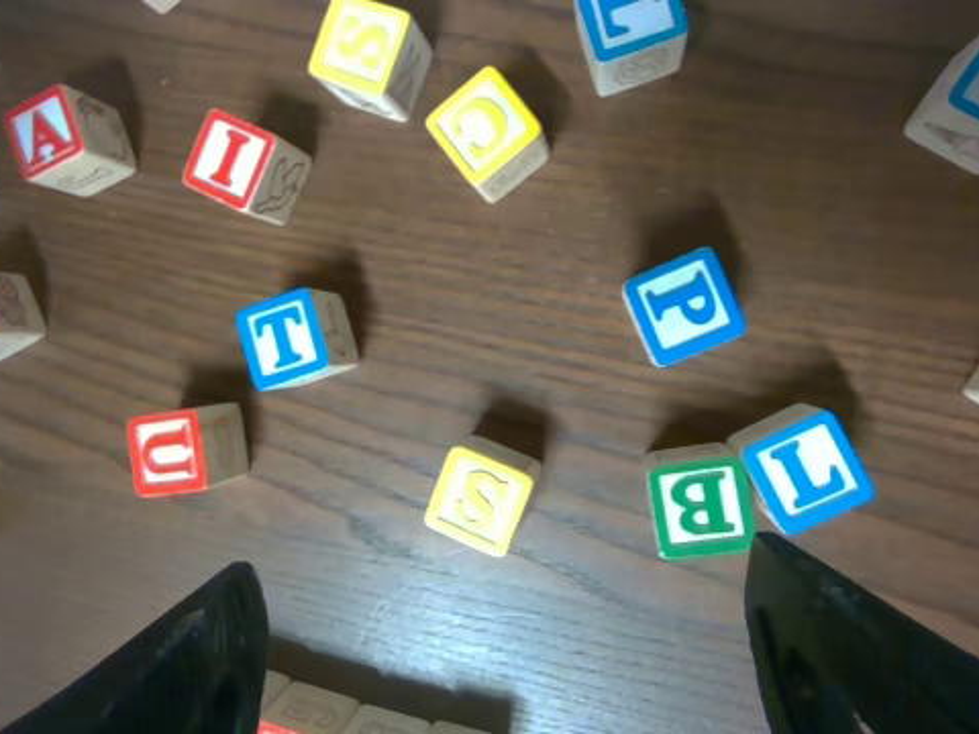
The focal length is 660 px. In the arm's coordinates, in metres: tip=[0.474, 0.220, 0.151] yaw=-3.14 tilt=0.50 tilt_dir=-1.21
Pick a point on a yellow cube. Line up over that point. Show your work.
Yellow cube: pixel (488, 472)
Going straight down, the gripper lands at: (563, 474)
Offset right in the image ≈ -0.023 m
Offset up in the image ≈ 0.003 m
Image right, in the arm's axes = (cos(yaw), sin(yaw)) = (cos(-3.14), sin(-3.14)) = (-1.000, -0.002)
Image up, in the arm's axes = (-sin(yaw), cos(yaw)) = (0.002, -1.000)
Move = offset right · image right + offset up · image up = -0.023 · (-1.000, -0.002) + 0.003 · (0.002, -1.000) = (0.023, -0.003) m
New position = tip + move = (0.474, 0.220) + (0.023, -0.003) = (0.497, 0.217) m
Distance to move = √(0.023² + (-0.003)²) = 0.023 m
Lined up already (within 0.02 m)? 0.023 ≥ 0.02, so no
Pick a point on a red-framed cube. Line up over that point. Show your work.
Red-framed cube: pixel (249, 170)
Going straight down, the gripper lands at: (563, 474)
Offset right in the image ≈ -0.109 m
Offset up in the image ≈ 0.108 m
Image right, in the arm's axes = (cos(yaw), sin(yaw)) = (cos(-3.14), sin(-3.14)) = (-1.000, -0.002)
Image up, in the arm's axes = (-sin(yaw), cos(yaw)) = (0.002, -1.000)
Move = offset right · image right + offset up · image up = -0.109 · (-1.000, -0.002) + 0.108 · (0.002, -1.000) = (0.109, -0.108) m
New position = tip + move = (0.474, 0.220) + (0.109, -0.108) = (0.583, 0.112) m
Distance to move = √(0.109² + (-0.108)²) = 0.153 m
Lined up already (within 0.02 m)? 0.153 ≥ 0.02, so no
